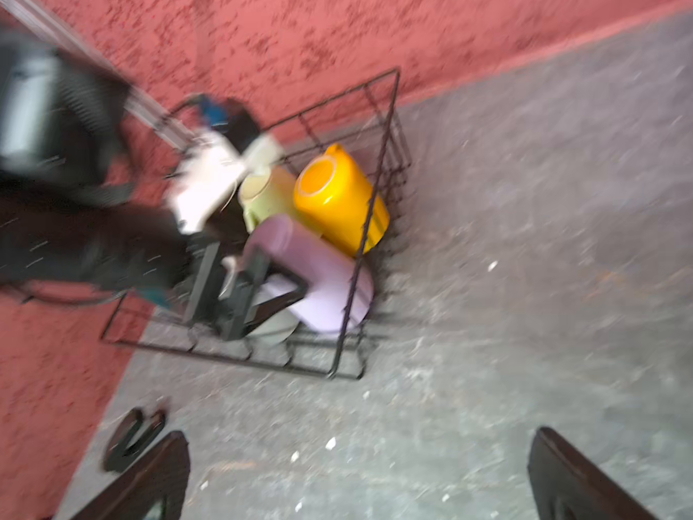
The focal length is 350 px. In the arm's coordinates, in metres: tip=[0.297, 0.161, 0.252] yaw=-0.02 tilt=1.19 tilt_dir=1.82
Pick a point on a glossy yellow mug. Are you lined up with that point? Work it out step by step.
Glossy yellow mug: at (334, 190)
Going straight down, the gripper lands at: (534, 506)
Offset right in the image ≈ -0.100 m
Offset up in the image ≈ 0.251 m
Image right, in the arm's axes = (cos(yaw), sin(yaw)) = (cos(-0.02), sin(-0.02)) = (1.000, -0.020)
Image up, in the arm's axes = (-sin(yaw), cos(yaw)) = (0.020, 1.000)
Move = offset right × image right + offset up × image up = -0.100 × (1.000, -0.020) + 0.251 × (0.020, 1.000) = (-0.095, 0.253) m
Target = tip + move = (0.297, 0.161) + (-0.095, 0.253) = (0.202, 0.414) m
Distance to move = √((-0.095)² + 0.253²) = 0.270 m
Lined up (within 0.02 m)? 0.270 ≥ 0.02, so no
